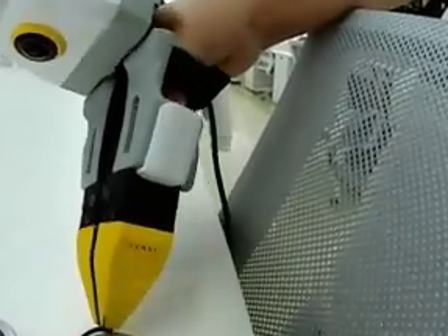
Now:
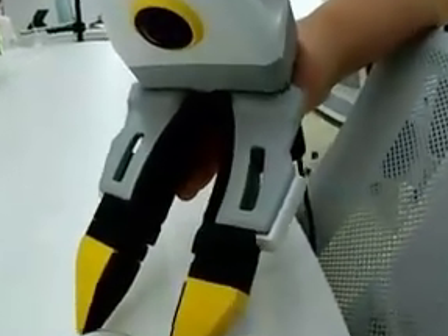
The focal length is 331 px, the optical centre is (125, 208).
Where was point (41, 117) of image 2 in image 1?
[0, 134]
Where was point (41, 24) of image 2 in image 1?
hidden
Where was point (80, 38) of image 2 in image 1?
hidden
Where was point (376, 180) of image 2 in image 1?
[306, 175]
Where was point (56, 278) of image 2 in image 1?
out of view
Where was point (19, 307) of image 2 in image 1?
out of view
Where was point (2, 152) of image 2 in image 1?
out of view
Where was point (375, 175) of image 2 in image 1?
[304, 171]
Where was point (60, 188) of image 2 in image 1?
out of view
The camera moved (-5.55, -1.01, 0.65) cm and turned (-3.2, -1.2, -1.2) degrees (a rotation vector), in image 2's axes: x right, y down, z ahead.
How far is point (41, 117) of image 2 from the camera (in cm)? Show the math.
Same point in image 1: (0, 134)
Lens distortion: too large to triangulate
Depth by eye ≈ 47.1 cm
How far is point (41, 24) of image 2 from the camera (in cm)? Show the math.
Same point in image 1: hidden, so can't triangulate
Depth by eye ≈ 181.2 cm
